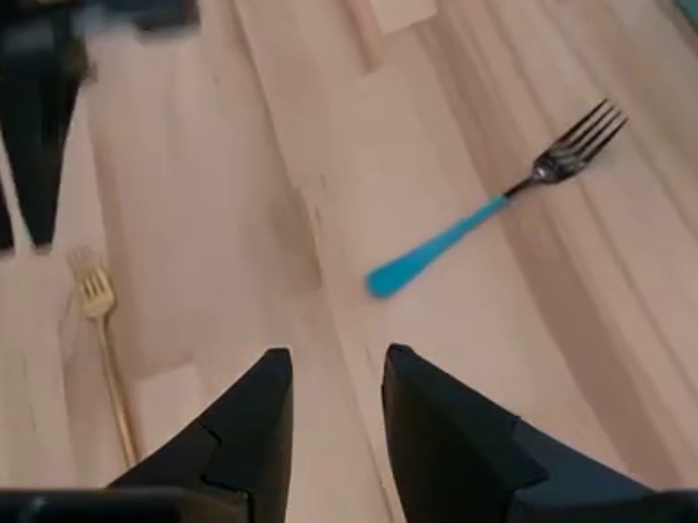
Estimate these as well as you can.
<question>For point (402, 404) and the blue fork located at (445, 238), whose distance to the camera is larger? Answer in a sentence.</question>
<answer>The more distant is the blue fork located at (445, 238).</answer>
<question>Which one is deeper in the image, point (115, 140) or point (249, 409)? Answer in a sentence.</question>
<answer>The farther one is point (115, 140).</answer>
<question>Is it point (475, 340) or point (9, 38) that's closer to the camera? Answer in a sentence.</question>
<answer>Pretty sure it's point (9, 38).</answer>
